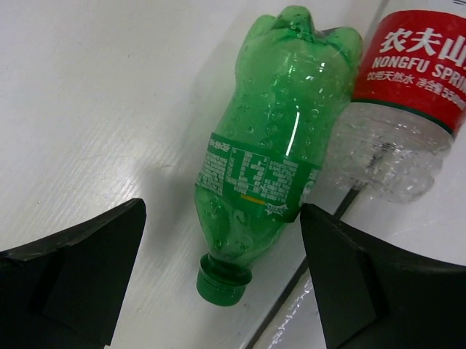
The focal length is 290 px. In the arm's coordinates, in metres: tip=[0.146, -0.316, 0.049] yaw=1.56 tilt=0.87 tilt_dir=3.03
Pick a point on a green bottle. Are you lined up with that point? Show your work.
Green bottle: pixel (266, 157)
Going straight down, the gripper lands at: (221, 209)
Gap right in the image ~ 0.020 m
Gap up in the image ~ 0.026 m
Image right, in the arm's axes = (cos(yaw), sin(yaw)) = (cos(1.56), sin(1.56)) = (0.011, 1.000)
Image up, in the arm's axes = (-sin(yaw), cos(yaw)) = (-1.000, 0.011)
Move = gap right * image right + gap up * image up = 0.020 * (0.011, 1.000) + 0.026 * (-1.000, 0.011) = (-0.026, 0.020) m
Target = tip + move = (0.146, -0.316) + (-0.026, 0.020) = (0.120, -0.296) m
Length of the move = sqrt((-0.026)**2 + 0.020**2) = 0.033 m
Lined up (within 0.02 m)? 0.033 >= 0.02, so no
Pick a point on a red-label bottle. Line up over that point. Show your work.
Red-label bottle: pixel (404, 94)
Going straight down, the gripper lands at: (221, 209)
Gap right in the image ~ 0.084 m
Gap up in the image ~ 0.056 m
Image right, in the arm's axes = (cos(yaw), sin(yaw)) = (cos(1.56), sin(1.56)) = (0.011, 1.000)
Image up, in the arm's axes = (-sin(yaw), cos(yaw)) = (-1.000, 0.011)
Move = gap right * image right + gap up * image up = 0.084 * (0.011, 1.000) + 0.056 * (-1.000, 0.011) = (-0.055, 0.085) m
Target = tip + move = (0.146, -0.316) + (-0.055, 0.085) = (0.091, -0.231) m
Length of the move = sqrt((-0.055)**2 + 0.085**2) = 0.101 m
Already lined up (within 0.02 m)? 0.101 >= 0.02, so no
